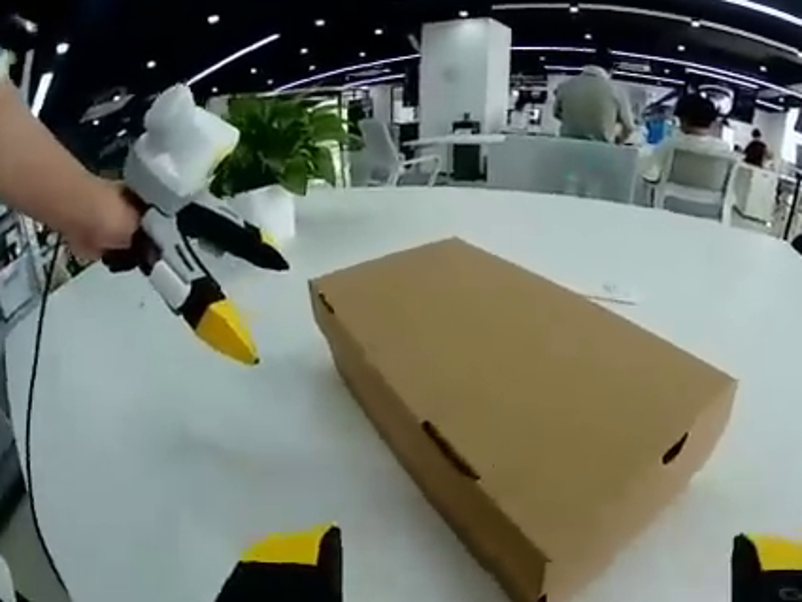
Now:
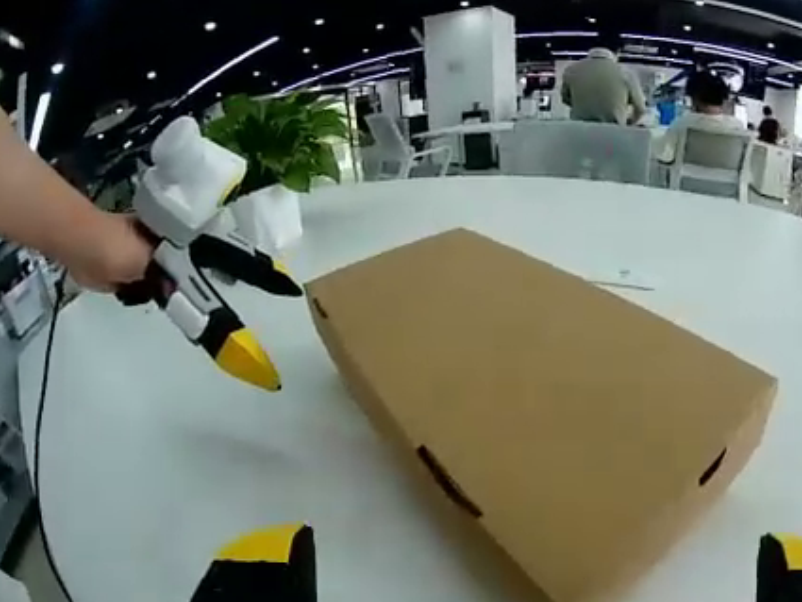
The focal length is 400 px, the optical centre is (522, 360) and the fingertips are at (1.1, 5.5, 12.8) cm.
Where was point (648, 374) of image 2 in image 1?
[624, 369]
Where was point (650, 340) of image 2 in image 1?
[627, 341]
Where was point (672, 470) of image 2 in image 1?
[642, 448]
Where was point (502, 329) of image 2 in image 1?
[496, 326]
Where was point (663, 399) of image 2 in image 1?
[636, 390]
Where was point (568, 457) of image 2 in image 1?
[554, 434]
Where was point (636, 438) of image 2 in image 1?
[612, 421]
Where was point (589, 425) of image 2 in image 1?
[572, 409]
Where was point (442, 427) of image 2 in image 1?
[445, 406]
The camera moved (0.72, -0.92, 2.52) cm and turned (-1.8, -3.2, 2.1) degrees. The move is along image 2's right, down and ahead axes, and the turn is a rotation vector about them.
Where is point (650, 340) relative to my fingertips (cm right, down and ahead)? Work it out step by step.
Same point in image 1: (627, 341)
Lens distortion: too large to triangulate
Depth ≈ 20.0 cm
Right of the camera ≈ 6.6 cm
Down from the camera ≈ -1.0 cm
From the fingertips = (right, down, depth) − fingertips = (6.6, -1.0, 20.0) − (1.1, 5.5, 12.8) = (5.5, -6.5, 7.2) cm
If I closed now, would that point be between the fingertips? no
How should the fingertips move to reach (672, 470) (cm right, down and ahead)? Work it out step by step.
Same point in image 1: (642, 448)
Lens distortion: too large to triangulate
Depth ≈ 13.4 cm
Right of the camera ≈ 5.5 cm
Down from the camera ≈ 4.0 cm
From the fingertips = (right, down, depth) − fingertips = (5.5, 4.0, 13.4) − (1.1, 5.5, 12.8) = (4.4, -1.5, 0.6) cm
If I closed now, would that point be between the fingertips? maybe
